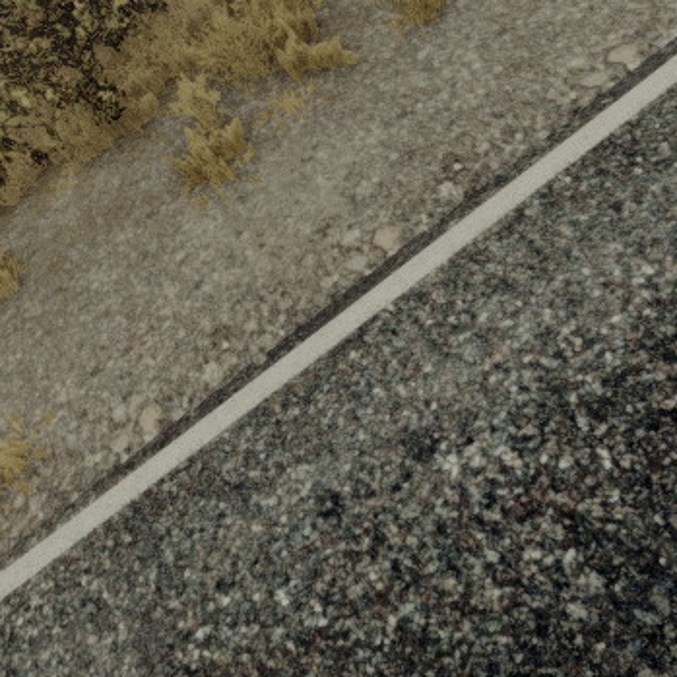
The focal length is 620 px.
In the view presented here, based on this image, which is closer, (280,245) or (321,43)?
(280,245)

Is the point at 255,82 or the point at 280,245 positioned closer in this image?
the point at 280,245

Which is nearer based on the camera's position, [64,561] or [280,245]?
[64,561]

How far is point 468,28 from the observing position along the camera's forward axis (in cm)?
475

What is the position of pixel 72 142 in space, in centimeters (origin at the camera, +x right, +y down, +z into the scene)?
(-262, -192, 563)

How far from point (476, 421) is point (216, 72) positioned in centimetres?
379

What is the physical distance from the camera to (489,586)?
9.65 ft

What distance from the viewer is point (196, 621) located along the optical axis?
3.30m

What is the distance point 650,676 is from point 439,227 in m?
2.37

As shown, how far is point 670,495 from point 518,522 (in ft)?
2.01

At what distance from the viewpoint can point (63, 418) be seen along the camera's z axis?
14.5ft

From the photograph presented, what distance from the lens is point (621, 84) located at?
3986mm

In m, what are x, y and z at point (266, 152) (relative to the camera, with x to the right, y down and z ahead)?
(-0.60, -1.54, 4.90)

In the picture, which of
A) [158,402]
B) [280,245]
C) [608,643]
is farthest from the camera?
[280,245]

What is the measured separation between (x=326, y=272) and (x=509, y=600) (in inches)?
84.5

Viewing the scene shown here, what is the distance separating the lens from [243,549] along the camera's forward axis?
3382 mm

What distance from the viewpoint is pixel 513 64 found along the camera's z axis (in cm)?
444

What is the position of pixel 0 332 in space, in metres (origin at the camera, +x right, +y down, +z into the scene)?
(-2.89, -0.05, 5.03)

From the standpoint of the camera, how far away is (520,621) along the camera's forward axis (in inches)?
112

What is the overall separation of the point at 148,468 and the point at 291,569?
44.8 inches

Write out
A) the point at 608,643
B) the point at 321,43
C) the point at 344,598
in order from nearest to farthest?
the point at 608,643 < the point at 344,598 < the point at 321,43

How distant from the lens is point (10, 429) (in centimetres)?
453

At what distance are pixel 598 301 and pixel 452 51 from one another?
2491mm
